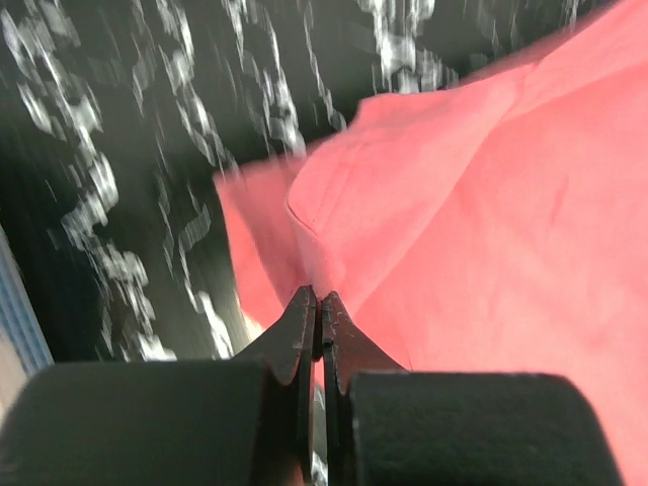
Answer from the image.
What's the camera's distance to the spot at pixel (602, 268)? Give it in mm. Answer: approximately 317 mm
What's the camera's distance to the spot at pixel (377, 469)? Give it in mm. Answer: approximately 30 mm
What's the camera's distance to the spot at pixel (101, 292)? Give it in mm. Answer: approximately 311 mm
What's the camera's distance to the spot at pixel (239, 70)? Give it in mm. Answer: approximately 305 mm
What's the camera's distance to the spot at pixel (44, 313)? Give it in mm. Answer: approximately 310 mm
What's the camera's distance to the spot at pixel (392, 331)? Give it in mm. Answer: approximately 314 mm
